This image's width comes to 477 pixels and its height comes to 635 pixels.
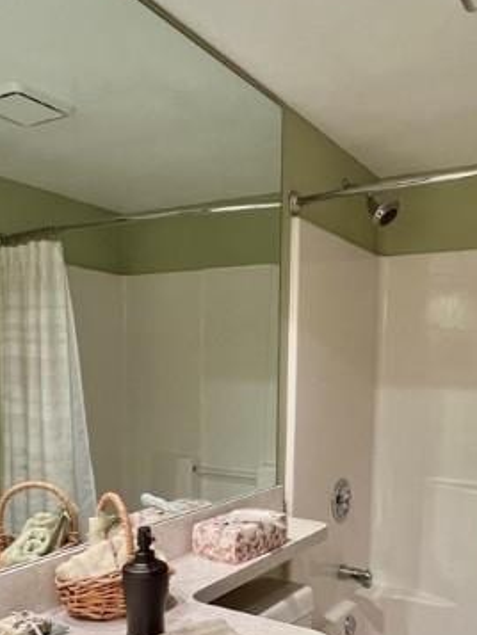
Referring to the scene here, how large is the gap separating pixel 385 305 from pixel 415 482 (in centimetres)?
82

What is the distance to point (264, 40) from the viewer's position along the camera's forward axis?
5.65ft

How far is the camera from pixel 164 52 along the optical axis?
5.52 feet

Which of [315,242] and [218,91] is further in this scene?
[315,242]

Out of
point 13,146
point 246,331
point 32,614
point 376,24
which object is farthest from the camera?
point 246,331

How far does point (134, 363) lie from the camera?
5.34ft

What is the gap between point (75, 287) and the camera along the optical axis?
4.85 ft

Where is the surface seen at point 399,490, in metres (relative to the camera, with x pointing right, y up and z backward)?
(0.73, -0.79, -2.58)

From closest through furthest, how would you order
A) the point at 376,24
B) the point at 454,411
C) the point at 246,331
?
the point at 376,24
the point at 246,331
the point at 454,411

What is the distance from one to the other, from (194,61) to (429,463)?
1.80 m

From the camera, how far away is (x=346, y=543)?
2380 mm

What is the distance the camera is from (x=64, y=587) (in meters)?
1.15

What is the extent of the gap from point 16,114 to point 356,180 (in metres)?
1.52

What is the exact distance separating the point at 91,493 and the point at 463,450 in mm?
1710

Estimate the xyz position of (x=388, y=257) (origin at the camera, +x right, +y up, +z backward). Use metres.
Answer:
(0.69, 0.25, -2.78)

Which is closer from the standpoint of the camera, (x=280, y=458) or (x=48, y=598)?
(x=48, y=598)

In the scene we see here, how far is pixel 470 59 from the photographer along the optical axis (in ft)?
5.82

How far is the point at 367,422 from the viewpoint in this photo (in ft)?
8.66

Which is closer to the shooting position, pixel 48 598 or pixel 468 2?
pixel 48 598

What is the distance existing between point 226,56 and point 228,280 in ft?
1.99

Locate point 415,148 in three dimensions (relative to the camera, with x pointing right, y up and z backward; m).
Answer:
(0.68, 0.61, -2.42)

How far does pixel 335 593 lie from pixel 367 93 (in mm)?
1786

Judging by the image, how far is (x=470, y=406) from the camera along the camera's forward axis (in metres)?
2.49
